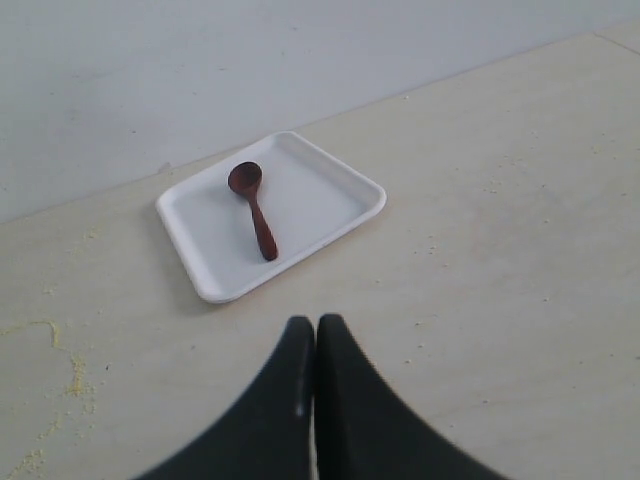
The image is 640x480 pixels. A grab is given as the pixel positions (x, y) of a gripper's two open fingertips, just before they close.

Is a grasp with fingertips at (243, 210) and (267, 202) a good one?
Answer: Yes

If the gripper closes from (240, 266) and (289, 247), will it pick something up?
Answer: No

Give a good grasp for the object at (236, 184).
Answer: [[243, 216], [271, 206]]

